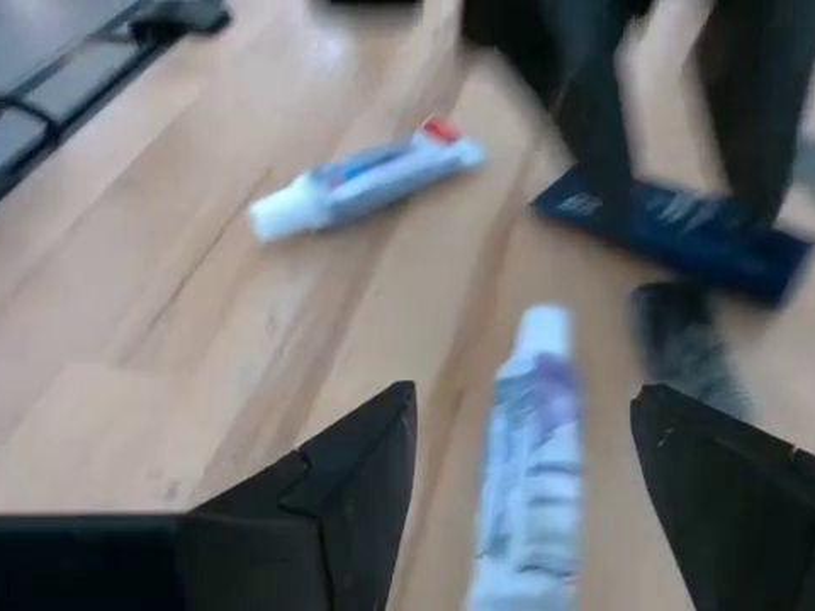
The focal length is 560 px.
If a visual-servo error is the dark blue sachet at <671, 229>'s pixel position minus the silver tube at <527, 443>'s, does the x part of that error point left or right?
Right.
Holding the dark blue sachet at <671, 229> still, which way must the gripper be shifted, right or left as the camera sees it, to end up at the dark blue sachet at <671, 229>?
Right.
